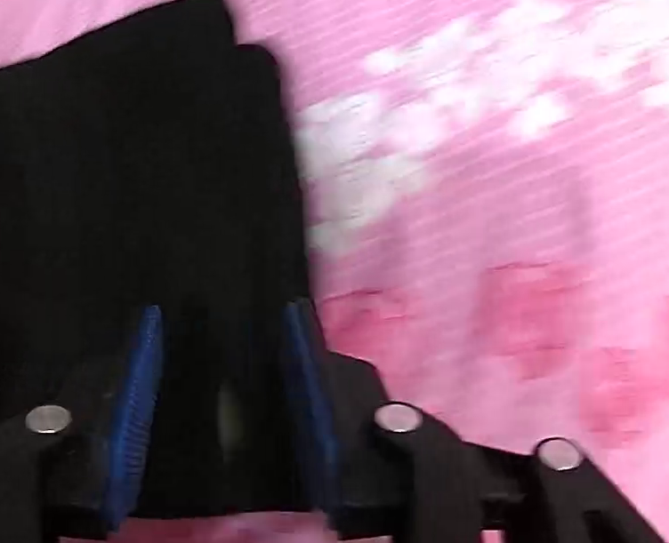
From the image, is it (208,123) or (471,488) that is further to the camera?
(208,123)

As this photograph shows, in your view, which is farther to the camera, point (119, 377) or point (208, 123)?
point (208, 123)

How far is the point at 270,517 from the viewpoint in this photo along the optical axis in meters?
0.178

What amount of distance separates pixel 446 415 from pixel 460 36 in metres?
0.148

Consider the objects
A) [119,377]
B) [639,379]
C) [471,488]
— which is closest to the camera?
[471,488]

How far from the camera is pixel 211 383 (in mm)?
183

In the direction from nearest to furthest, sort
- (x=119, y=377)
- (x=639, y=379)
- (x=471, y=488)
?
(x=471, y=488)
(x=119, y=377)
(x=639, y=379)

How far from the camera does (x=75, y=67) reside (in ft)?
0.731

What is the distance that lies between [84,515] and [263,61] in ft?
0.636

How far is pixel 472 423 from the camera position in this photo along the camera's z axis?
17.7 cm

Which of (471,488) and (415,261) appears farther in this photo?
(415,261)

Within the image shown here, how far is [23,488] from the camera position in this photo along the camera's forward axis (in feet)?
0.204

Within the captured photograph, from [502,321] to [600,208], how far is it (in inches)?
2.15

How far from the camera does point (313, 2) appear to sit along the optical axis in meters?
0.228

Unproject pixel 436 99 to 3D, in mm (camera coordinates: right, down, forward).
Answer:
(42, -65, 205)

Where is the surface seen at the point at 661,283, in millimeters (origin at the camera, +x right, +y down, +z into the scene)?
(118, 10, 171)

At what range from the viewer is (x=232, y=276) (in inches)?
7.60

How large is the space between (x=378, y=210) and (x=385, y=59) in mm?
66

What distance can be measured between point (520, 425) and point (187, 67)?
19.4 centimetres

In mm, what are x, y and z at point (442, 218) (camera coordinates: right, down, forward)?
(39, -18, 194)

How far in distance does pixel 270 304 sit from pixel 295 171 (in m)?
0.052

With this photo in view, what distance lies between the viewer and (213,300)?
0.627ft

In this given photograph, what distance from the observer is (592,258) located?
7.06 inches
